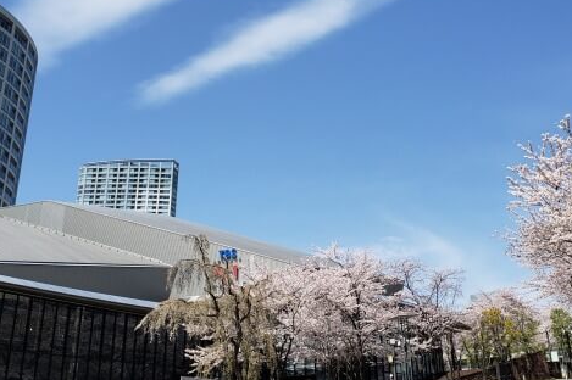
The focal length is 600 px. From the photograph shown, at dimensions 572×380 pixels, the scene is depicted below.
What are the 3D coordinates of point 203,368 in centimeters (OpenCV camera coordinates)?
(-507, 1097, 3690)

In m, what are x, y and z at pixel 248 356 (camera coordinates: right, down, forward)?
(-1.71, 7.60, 27.37)

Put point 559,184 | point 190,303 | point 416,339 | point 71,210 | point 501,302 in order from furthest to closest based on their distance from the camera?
point 501,302
point 71,210
point 416,339
point 190,303
point 559,184

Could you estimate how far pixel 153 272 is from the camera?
141ft

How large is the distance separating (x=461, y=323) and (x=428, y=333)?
1400cm

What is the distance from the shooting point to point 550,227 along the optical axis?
22.8 meters

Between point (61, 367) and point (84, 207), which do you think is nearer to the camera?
point (61, 367)

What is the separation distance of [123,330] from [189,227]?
31.7 metres

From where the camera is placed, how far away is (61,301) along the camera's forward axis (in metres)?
32.6

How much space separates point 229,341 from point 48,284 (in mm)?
12029

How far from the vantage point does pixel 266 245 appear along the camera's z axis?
7176cm

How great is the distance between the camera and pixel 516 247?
24927 mm

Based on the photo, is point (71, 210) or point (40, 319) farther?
point (71, 210)

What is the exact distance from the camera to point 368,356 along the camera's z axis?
48.3 m

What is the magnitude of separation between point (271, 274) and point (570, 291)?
17289 mm

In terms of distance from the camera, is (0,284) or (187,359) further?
(187,359)

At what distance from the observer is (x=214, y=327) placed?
29.0 m

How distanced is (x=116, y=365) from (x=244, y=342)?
10964mm

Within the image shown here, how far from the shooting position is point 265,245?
71.0m

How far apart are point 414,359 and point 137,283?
1304 inches

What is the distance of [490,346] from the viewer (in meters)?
71.8

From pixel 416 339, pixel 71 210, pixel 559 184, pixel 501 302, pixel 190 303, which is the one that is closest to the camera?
pixel 559 184

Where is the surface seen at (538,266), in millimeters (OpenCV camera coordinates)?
(11023, 3327, 25690)
